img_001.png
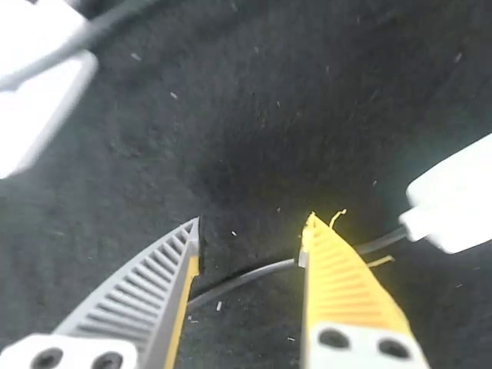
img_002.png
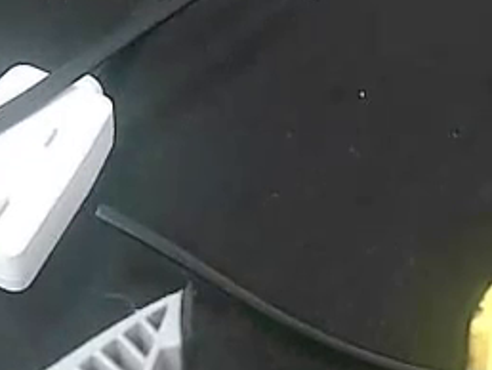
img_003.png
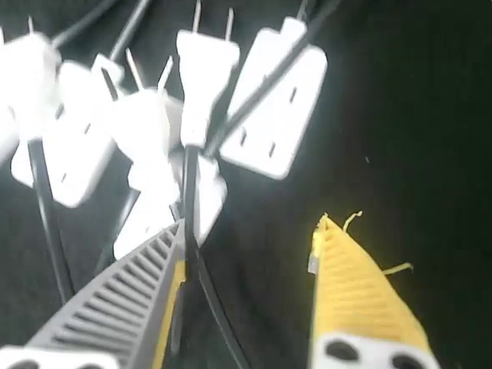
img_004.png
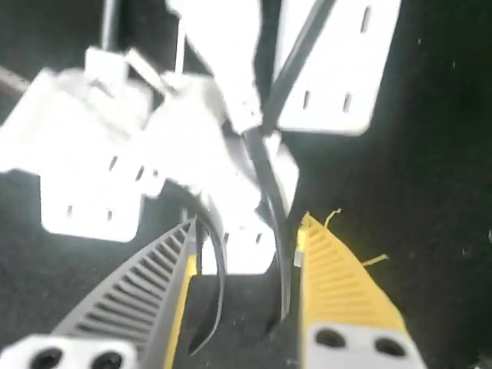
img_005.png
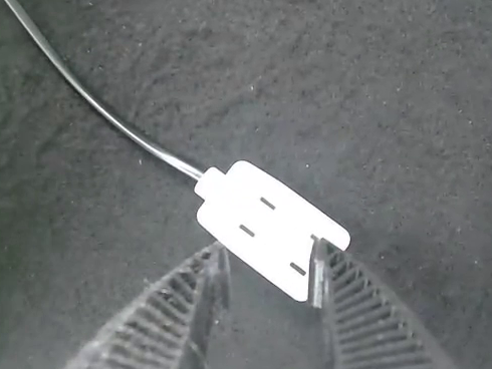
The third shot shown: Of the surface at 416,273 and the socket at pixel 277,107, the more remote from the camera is the surface at 416,273.
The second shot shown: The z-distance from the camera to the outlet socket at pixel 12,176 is 196 mm.
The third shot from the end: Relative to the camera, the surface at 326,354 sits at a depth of 76 mm.
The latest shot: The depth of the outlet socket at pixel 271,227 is 158 mm.
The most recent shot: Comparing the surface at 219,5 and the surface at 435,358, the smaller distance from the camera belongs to the surface at 435,358.
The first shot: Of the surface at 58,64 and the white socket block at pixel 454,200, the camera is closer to the surface at 58,64.
